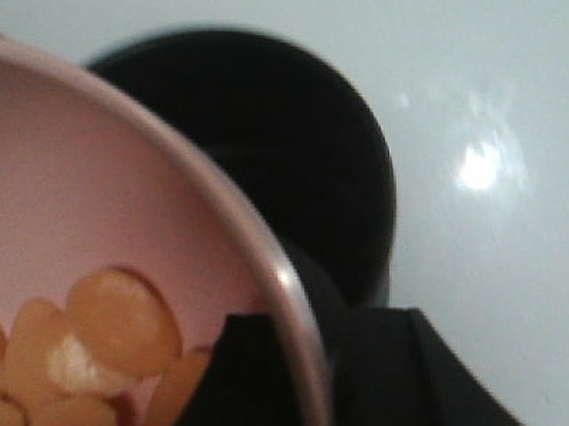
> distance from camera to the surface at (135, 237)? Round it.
6 inches
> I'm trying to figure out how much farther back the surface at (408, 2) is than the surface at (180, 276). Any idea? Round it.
11 inches
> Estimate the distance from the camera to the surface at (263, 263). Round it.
5 inches
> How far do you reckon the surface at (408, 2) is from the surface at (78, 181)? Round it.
13 inches
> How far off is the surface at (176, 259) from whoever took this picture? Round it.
6 inches
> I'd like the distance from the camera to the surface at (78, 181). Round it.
6 inches
